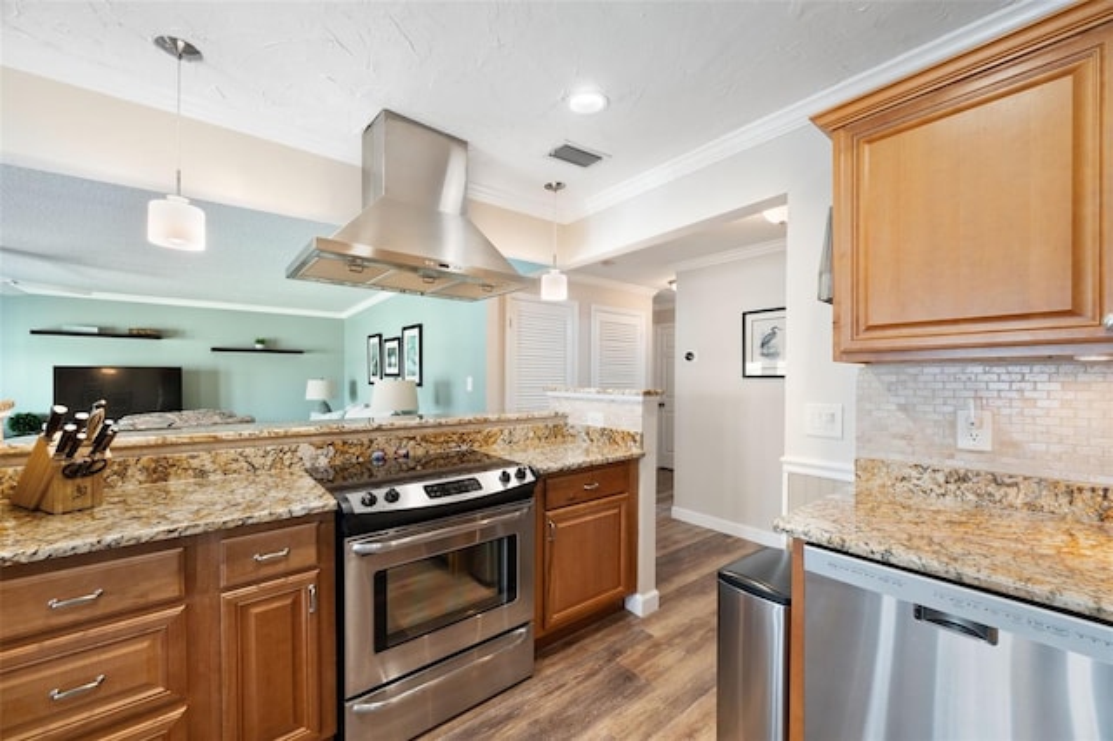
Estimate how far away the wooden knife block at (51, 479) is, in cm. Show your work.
Edge pixels: (19, 475), (103, 496)
Real size: about 25.9 cm
Apparent size = sqrt((103 - 19)^2 + (496 - 475)^2) = 87 px
Focal length: about 450 px
Distance from the camera = focal length * real size / apparent size = 450 * 25.9 / 87 = 134.0 cm
